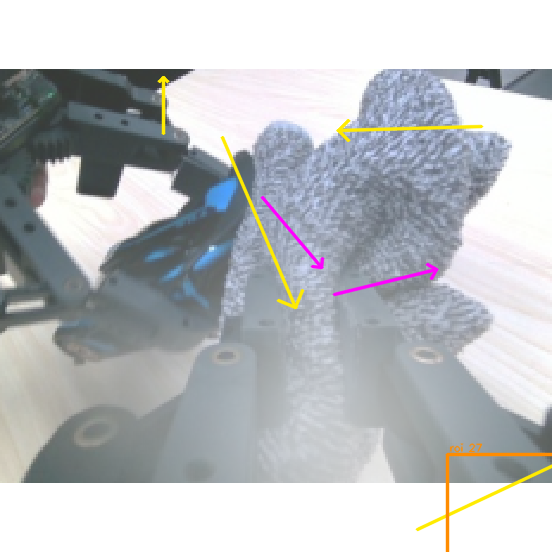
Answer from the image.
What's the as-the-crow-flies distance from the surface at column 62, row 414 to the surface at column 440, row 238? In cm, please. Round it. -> Measured point to point, the surface at column 62, row 414 and the surface at column 440, row 238 are 24 cm apart.
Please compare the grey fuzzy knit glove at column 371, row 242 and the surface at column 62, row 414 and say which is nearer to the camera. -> The nearer to the camera, of the grey fuzzy knit glove at column 371, row 242 and the surface at column 62, row 414, is the grey fuzzy knit glove at column 371, row 242.
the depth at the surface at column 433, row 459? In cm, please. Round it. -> Looking through the camera, the surface at column 433, row 459 is about 5 cm away.
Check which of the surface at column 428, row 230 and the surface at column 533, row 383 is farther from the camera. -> Ranking the surface at column 428, row 230 and the surface at column 533, row 383 by depth, the farther comes out as the surface at column 533, row 383.
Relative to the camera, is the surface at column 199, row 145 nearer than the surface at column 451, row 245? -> No.
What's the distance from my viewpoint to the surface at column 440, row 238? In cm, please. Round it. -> In this image, the depth of the surface at column 440, row 238 is roughly 9 cm.
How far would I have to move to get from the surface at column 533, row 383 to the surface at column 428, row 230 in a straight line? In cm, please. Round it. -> Straight-line distance, the surface at column 533, row 383 to the surface at column 428, row 230: 16 cm.
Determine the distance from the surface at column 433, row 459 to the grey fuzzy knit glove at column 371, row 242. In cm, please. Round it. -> Measured point to point, the surface at column 433, row 459 and the grey fuzzy knit glove at column 371, row 242 are 6 cm apart.
